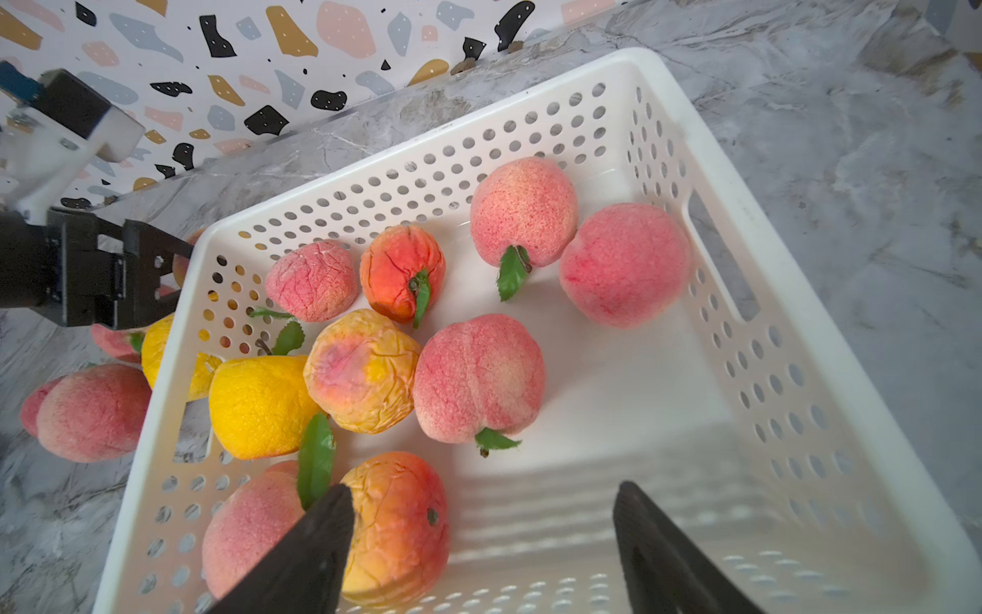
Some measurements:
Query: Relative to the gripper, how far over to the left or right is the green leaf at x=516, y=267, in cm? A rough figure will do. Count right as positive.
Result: 2
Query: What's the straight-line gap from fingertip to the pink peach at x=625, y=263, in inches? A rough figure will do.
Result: 5
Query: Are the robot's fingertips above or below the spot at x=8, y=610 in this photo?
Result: above
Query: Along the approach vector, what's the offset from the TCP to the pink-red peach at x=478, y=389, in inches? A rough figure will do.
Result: 3
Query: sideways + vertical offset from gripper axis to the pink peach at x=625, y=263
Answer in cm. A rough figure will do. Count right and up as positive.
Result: [7, 3]
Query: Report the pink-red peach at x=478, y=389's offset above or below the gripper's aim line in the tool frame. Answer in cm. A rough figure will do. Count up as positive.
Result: -2
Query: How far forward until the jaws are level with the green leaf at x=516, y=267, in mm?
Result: 143
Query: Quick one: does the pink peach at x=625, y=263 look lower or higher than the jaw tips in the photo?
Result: higher
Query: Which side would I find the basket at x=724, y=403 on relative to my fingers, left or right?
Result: right
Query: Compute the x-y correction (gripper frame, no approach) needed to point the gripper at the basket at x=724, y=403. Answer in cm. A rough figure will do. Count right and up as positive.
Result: [13, -4]
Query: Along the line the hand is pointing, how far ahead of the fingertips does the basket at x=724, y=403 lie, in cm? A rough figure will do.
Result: 9
